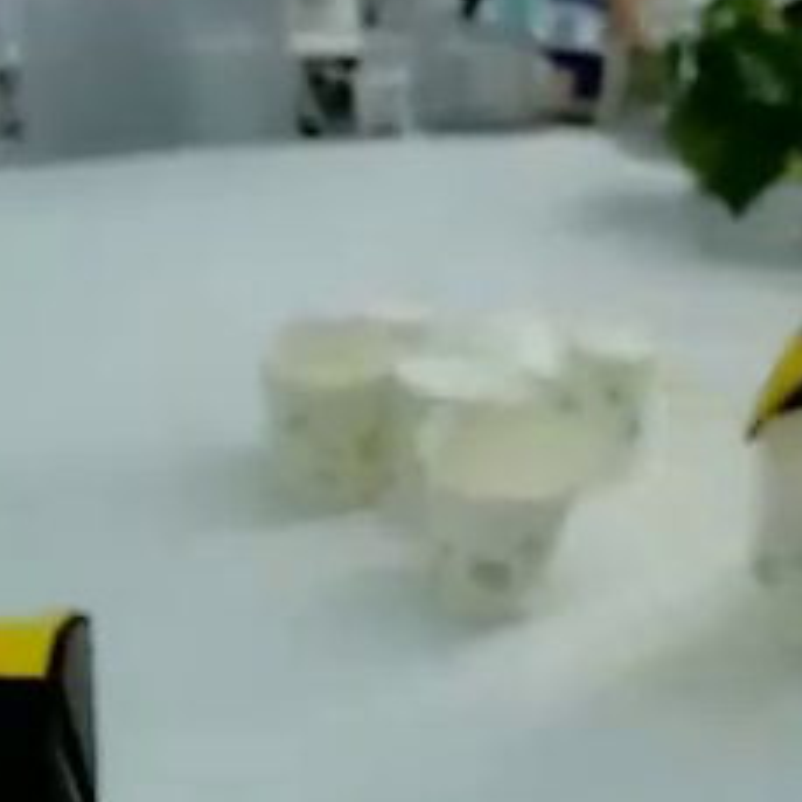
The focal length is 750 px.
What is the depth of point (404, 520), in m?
0.37
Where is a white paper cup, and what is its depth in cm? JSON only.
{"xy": [323, 365], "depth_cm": 35.4}
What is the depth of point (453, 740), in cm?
25.2
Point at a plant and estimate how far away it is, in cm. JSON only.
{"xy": [765, 106], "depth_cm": 72.5}
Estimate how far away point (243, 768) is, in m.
0.23
